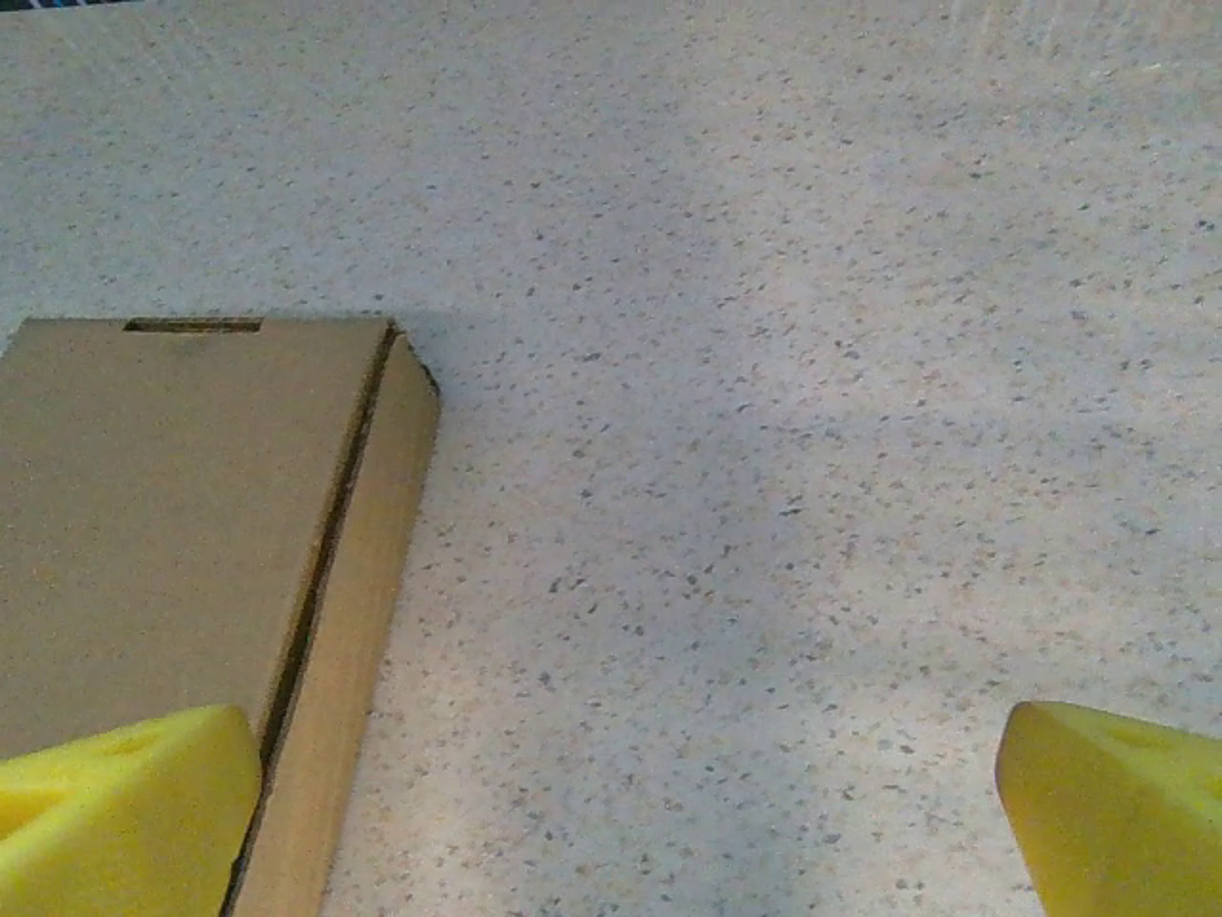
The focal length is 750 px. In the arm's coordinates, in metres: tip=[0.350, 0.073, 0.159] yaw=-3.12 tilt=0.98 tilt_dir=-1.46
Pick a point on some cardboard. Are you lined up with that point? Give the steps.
Cardboard: pixel (214, 478)
Spot straight below the gripper: (697, 827)
Gap right in the picture ≈ -0.145 m
Gap up in the picture ≈ 0.100 m
Picture right, in the arm's axes = (cos(yaw), sin(yaw)) = (cos(-3.12), sin(-3.12)) = (-1.000, -0.022)
Picture up, in the arm's axes = (-sin(yaw), cos(yaw)) = (0.022, -1.000)
Move = gap right × picture right + gap up × picture up = -0.145 × (-1.000, -0.022) + 0.100 × (0.022, -1.000) = (0.147, -0.097) m
New position = tip + move = (0.350, 0.073) + (0.147, -0.097) = (0.497, -0.024) m
Distance to move = √(0.147² + (-0.097)²) = 0.176 m
Lined up (within 0.02 m)? 0.176 ≥ 0.02, so no
